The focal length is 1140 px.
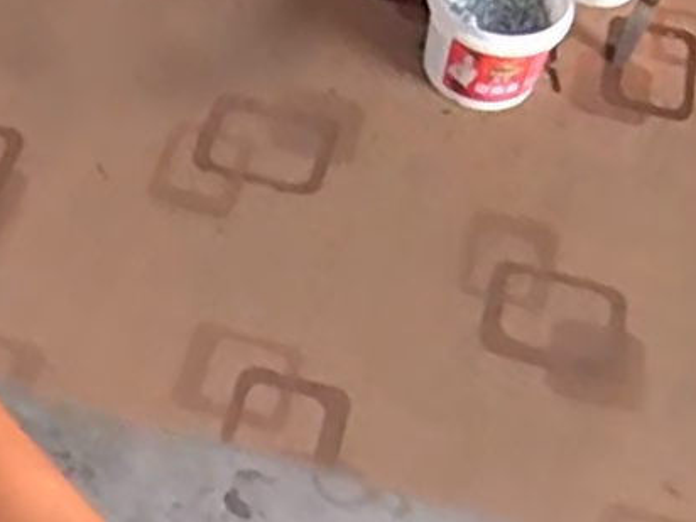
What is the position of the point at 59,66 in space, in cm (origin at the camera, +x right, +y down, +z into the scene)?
(-38.8, -26.1, 153.5)

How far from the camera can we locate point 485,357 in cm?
138.8

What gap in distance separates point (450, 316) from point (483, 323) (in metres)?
0.04

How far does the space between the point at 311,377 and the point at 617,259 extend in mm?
424

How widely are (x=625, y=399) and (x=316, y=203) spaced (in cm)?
45.8

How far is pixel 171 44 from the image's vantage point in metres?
1.56

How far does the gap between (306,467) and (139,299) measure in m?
0.30

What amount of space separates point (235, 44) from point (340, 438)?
598mm

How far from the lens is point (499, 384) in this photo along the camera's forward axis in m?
1.37

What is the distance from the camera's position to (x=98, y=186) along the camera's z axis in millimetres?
1472

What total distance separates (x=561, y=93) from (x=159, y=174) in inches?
22.47

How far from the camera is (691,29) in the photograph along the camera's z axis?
1.67m

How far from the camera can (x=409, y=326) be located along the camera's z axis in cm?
139.8

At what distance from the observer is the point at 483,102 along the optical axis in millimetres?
1565

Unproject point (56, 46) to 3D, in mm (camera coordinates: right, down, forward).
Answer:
(-398, -292, 1555)

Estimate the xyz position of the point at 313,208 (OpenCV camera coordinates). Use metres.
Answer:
(-0.046, -0.067, 1.474)

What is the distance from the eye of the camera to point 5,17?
1.57 m

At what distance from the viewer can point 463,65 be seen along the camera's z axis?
4.940 ft
